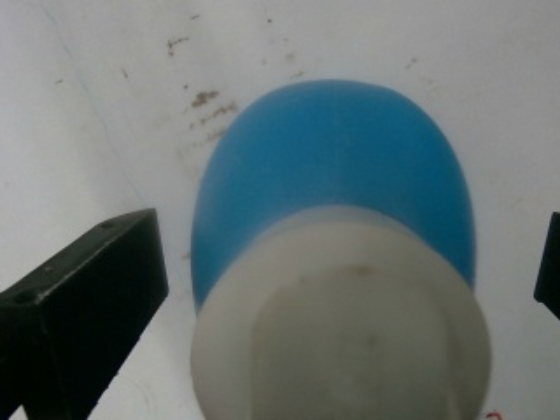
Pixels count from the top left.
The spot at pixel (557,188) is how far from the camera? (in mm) 206 mm
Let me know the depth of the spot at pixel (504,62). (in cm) 19.7 cm
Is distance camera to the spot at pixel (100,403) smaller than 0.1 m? no
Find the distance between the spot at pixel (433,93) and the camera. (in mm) 204 mm
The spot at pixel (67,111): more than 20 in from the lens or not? no
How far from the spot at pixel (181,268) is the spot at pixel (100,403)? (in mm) 113 mm
